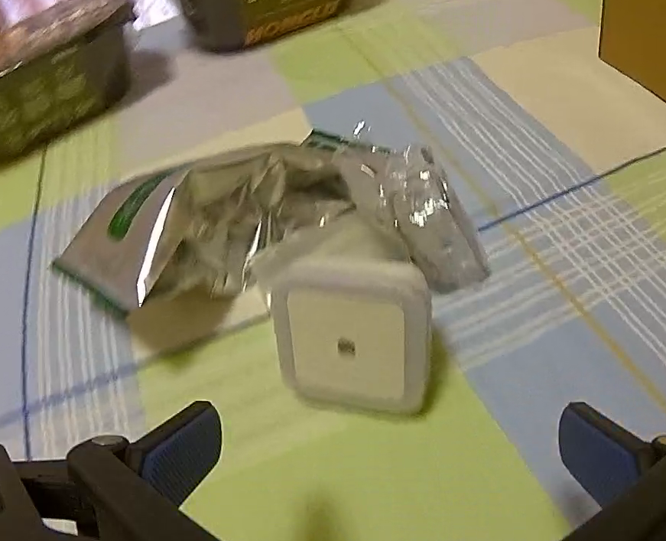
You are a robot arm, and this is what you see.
Q1. What's the camera depth reading for the crumpled foil bag located at (190, 234) (mm)?
A1. approx. 273 millimeters

Q2. distance from camera to the checked tablecloth located at (326, 495) (mm)?
A2. approx. 224 millimeters

Q3. is the surface at (323, 1) further away than 280 millimeters from cam
A3. yes

Q4. Tell me if the surface at (7, 97) is nearer to the camera than 600 millimeters.
A4. yes

Q5. the depth at the surface at (559, 190) (mm)?
A5. approx. 319 millimeters

